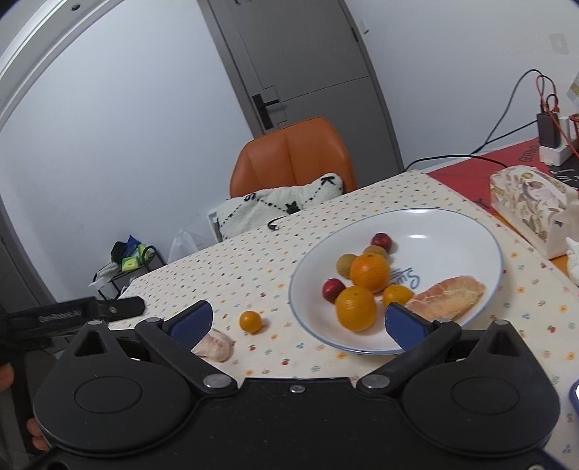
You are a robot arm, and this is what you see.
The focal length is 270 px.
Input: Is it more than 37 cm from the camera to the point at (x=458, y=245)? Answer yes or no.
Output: No.
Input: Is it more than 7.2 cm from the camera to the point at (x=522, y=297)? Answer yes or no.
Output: Yes.
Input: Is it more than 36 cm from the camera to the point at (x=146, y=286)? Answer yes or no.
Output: Yes.
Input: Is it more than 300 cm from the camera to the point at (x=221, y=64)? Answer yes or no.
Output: No.
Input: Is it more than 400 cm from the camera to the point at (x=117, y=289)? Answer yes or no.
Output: No.
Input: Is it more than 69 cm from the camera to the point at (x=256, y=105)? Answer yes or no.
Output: Yes.
